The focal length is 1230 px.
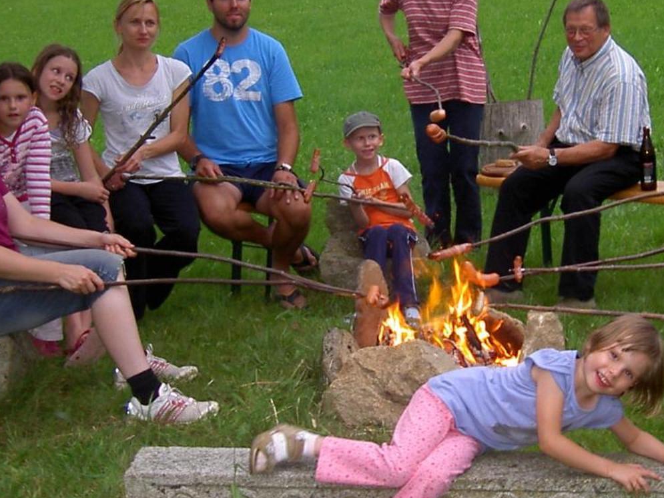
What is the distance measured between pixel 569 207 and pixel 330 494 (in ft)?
9.80

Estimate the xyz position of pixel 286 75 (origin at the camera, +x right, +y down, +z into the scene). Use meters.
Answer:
(-0.25, -0.95, 6.78)

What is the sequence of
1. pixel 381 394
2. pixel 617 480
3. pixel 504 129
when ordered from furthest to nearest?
pixel 504 129, pixel 381 394, pixel 617 480

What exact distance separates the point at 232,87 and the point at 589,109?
1931mm

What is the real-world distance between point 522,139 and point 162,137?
7.68 ft

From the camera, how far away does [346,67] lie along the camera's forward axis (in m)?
17.0

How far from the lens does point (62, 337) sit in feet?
19.8

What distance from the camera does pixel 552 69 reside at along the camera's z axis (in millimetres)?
15010

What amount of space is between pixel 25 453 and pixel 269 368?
3.80ft

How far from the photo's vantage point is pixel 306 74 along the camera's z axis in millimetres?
16712

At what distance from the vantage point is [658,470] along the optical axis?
3496 mm

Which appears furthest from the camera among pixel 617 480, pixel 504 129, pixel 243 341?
pixel 504 129

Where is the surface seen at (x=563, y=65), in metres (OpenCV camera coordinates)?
(1.27, -1.01, 6.65)

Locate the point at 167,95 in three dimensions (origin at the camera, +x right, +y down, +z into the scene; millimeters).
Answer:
(-860, -808, 6549)

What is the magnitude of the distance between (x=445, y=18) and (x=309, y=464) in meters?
4.01

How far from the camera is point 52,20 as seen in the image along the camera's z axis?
27685 mm

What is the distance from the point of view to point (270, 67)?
6.77 meters

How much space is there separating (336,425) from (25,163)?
1.97 m

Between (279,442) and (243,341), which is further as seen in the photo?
(243,341)

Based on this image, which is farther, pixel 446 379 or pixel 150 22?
pixel 150 22

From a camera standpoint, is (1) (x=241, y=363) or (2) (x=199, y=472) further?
(1) (x=241, y=363)

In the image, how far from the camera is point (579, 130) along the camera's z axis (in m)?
6.42

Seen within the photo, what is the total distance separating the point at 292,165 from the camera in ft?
22.4
